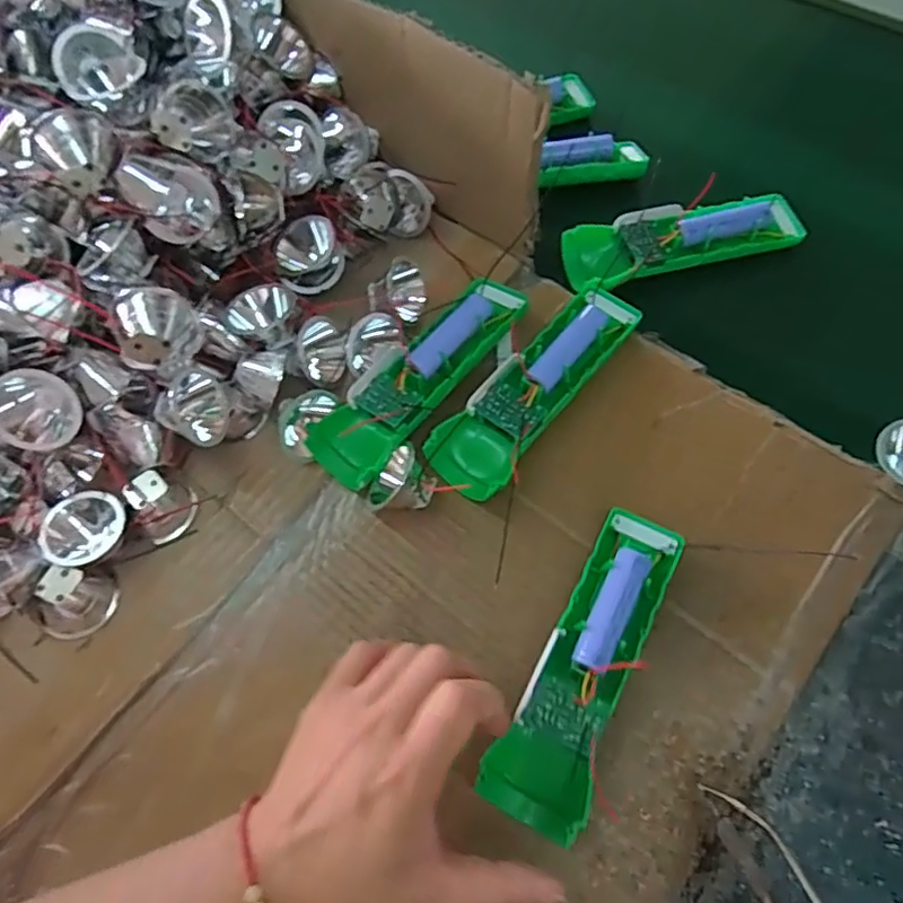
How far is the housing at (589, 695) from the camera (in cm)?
32.6
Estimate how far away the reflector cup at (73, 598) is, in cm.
35.7
